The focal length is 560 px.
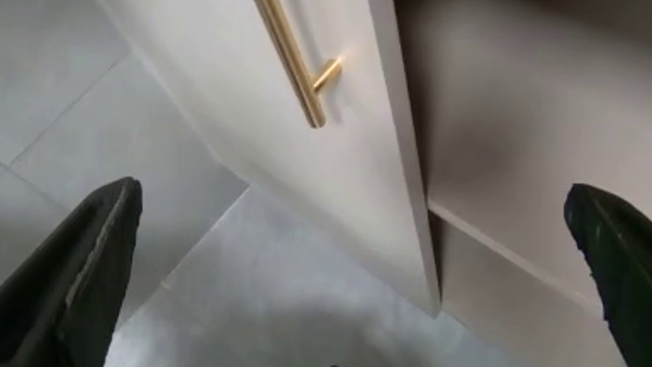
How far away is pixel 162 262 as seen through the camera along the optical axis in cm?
92.4

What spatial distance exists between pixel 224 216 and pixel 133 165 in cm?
29.8

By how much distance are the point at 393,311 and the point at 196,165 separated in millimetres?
378

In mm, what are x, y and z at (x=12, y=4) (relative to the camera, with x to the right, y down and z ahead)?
(-302, -172, 535)

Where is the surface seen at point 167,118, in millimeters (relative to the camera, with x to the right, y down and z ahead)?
(-213, -87, 746)

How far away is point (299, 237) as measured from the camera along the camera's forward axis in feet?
3.175

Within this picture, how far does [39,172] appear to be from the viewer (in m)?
0.645

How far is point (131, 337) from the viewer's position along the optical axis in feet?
3.329

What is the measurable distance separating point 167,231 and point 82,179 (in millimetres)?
210

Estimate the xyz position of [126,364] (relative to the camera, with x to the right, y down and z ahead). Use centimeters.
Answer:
(-36.8, 33.4, 99.9)

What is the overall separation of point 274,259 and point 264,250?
1.06 inches

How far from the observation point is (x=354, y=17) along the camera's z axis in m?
0.295

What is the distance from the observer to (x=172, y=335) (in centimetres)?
98.7

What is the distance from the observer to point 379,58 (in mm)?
309

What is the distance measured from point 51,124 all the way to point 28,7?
133 mm

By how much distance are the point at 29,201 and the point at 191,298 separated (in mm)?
407

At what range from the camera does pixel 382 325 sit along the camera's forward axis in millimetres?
862

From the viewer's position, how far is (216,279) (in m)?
0.993
